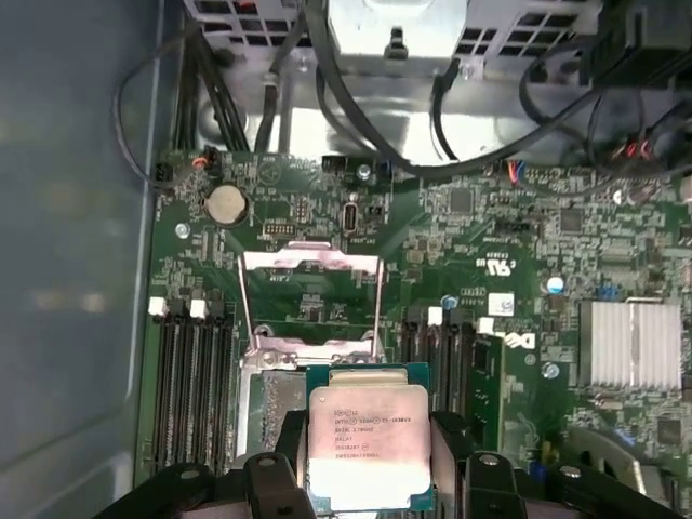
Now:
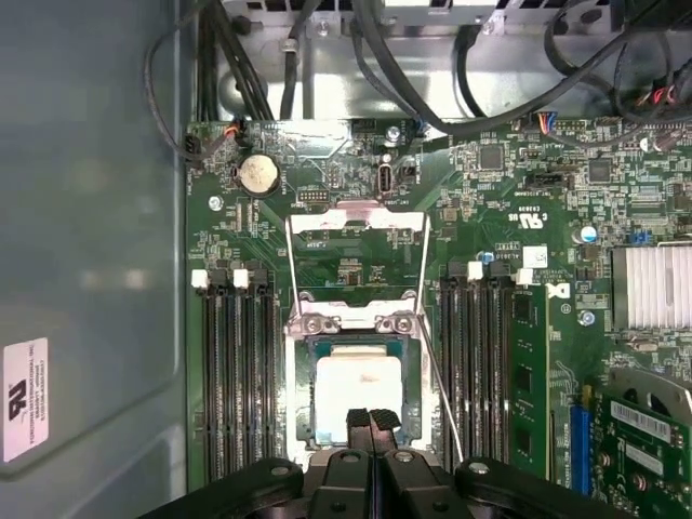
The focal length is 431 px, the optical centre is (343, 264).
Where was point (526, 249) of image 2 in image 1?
[491, 295]
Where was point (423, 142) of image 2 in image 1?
[393, 182]
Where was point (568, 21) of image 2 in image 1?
[547, 69]
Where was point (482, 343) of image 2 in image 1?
[441, 390]
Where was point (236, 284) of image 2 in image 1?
[193, 315]
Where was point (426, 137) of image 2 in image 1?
[396, 178]
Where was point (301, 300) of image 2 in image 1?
[257, 334]
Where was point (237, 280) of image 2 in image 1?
[194, 310]
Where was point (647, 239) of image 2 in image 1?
[616, 293]
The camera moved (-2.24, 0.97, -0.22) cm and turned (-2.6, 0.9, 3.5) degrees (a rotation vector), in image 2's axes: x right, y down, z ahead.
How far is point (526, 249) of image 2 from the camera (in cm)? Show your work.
Same point in image 1: (491, 295)
Lens distortion: small
Corrected for the turn = (491, 295) rotated by (2.6, -0.9, -3.5) degrees = (484, 266)
Disparity in x = 484 − 526 = -42 px
Pixels from centre = 484 − 343 = 141 px
Depth = (focal length × move right − pixels from centre × move ahead) ÷ disparity = (431 × (-2.24) − 141 × (-0.22)) ÷ (-42) = (-965.44 − (-31.02)) ÷ (-42) = -934.42 ÷ (-42) = 22.2 cm
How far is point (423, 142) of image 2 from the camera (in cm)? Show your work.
Same point in image 1: (393, 182)
Lens distortion: small
Corrected for the turn = (393, 182) rotated by (2.6, -0.9, -3.5) degrees = (381, 159)
Disparity in x = 381 − 423 = -42 px
Pixels from centre = 381 − 343 = 38 px
Depth = (focal length × move right − pixels from centre × move ahead) ÷ disparity = (431 × (-2.24) − 38 × (-0.22)) ÷ (-42) = (-965.44 − (-8.36)) ÷ (-42) = -957.08 ÷ (-42) = 22.8 cm
